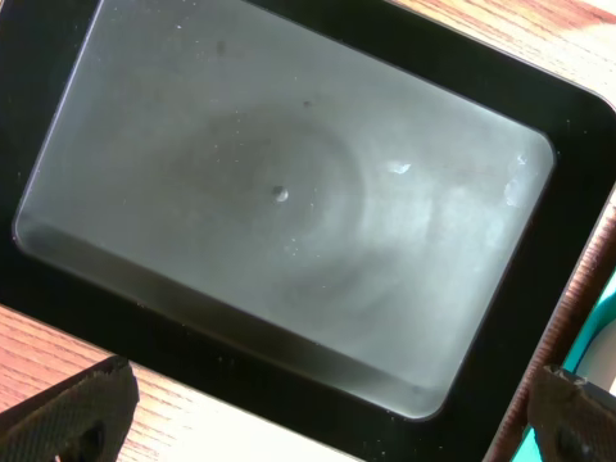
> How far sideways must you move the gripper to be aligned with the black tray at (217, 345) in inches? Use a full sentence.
The lateral move that lines the hand up with the black tray is 2.4 in left.
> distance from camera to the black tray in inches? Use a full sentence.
Seen from the camera, the black tray lies at a depth of 8.8 in.
